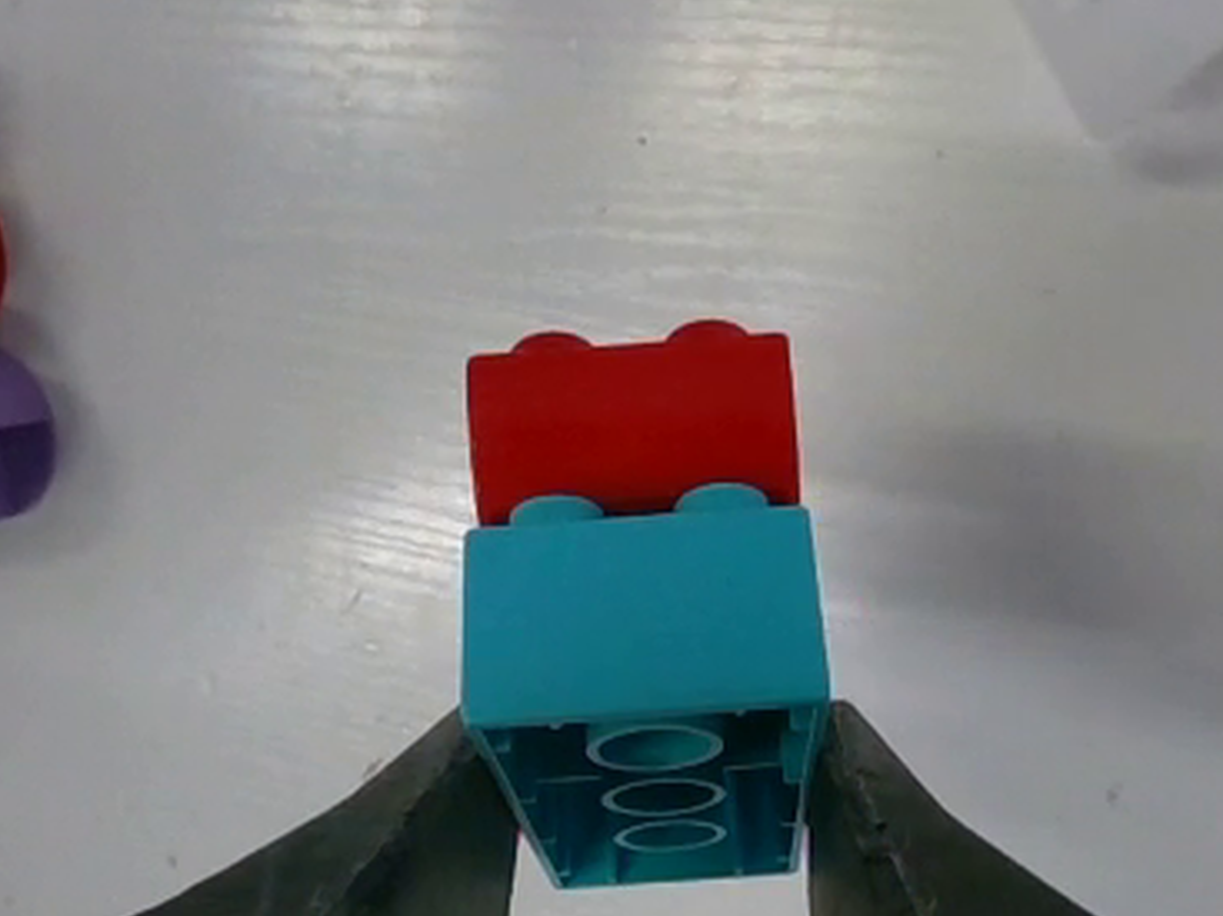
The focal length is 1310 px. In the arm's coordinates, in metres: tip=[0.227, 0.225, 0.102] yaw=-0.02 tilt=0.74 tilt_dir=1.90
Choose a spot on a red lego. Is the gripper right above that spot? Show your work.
Red lego: at (621, 424)
Spot straight below the gripper: (661, 732)
Gap right in the image ≈ 0.003 m
Gap up in the image ≈ 0.036 m
Image right, in the arm's axes = (cos(yaw), sin(yaw)) = (cos(-0.02), sin(-0.02)) = (1.000, -0.020)
Image up, in the arm's axes = (-sin(yaw), cos(yaw)) = (0.020, 1.000)
Move = gap right × image right + gap up × image up = 0.003 × (1.000, -0.020) + 0.036 × (0.020, 1.000) = (0.004, 0.036) m
Target = tip + move = (0.227, 0.225) + (0.004, 0.036) = (0.231, 0.261) m
Distance to move = √(0.004² + 0.036²) = 0.036 m
Lined up (within 0.02 m)? 0.036 ≥ 0.02, so no
